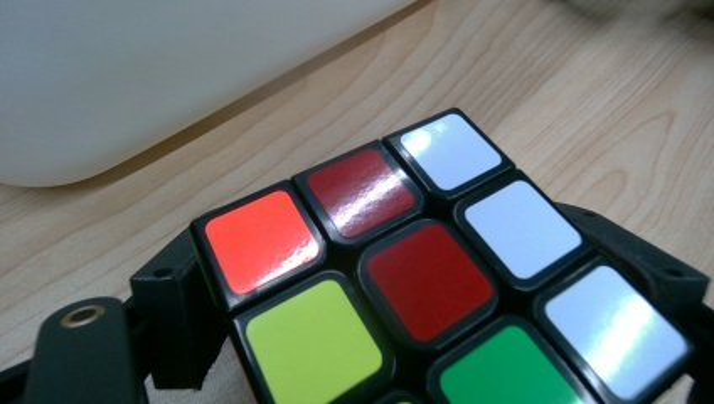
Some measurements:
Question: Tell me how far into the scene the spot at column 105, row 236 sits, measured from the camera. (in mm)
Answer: Somewhere near 118mm.

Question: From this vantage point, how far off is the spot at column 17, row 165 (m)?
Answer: It's 0.105m away.

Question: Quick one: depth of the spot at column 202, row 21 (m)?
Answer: The spot at column 202, row 21 sits about 0.108m away.

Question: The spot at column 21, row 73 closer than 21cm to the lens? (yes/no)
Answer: Yes

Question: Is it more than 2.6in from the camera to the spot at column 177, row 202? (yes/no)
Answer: Yes

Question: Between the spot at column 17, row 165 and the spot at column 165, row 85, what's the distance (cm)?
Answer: Roughly 4.7cm in a straight line.

